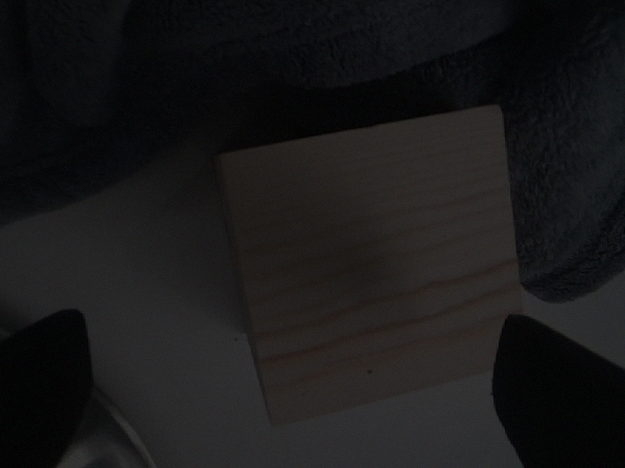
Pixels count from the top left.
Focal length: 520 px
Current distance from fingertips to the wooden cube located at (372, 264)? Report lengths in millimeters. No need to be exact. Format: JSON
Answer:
{"value_mm": 39}
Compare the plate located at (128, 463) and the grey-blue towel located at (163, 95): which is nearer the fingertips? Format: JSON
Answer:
{"value": "grey-blue towel"}
